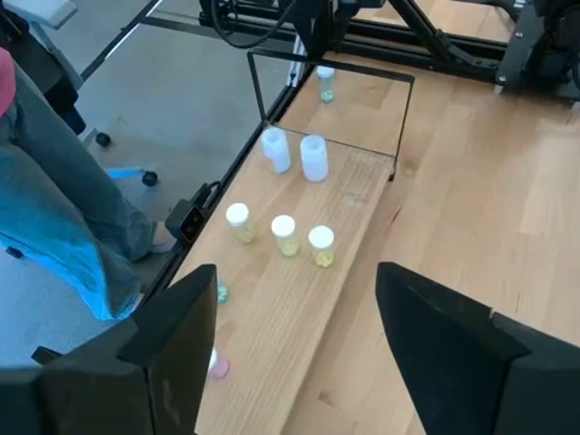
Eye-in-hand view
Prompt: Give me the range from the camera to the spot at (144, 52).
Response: 7.5 ft

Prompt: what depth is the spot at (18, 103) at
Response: 2.7 ft

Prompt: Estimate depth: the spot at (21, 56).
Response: 4.0 ft

